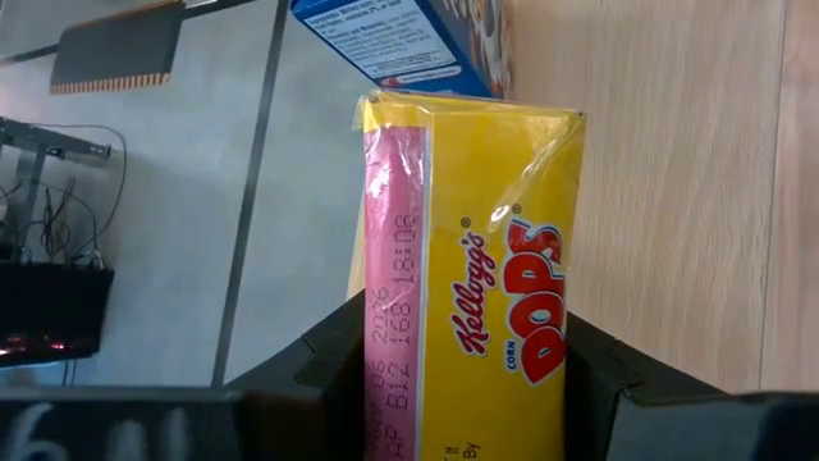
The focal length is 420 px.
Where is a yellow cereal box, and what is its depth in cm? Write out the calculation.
Location: (474, 160)
Edge pixels: (366, 276), (563, 276)
Size in the image = 563 - 366 = 197 px
Real size ~ 3.3 cm
Depth = focal length * real size / size in the image = 420 * 3.3 / 197 = 7.0 cm
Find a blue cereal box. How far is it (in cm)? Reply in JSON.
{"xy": [428, 45], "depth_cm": 14.4}
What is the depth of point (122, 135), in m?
2.398
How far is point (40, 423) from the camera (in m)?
0.036
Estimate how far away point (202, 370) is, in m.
1.803
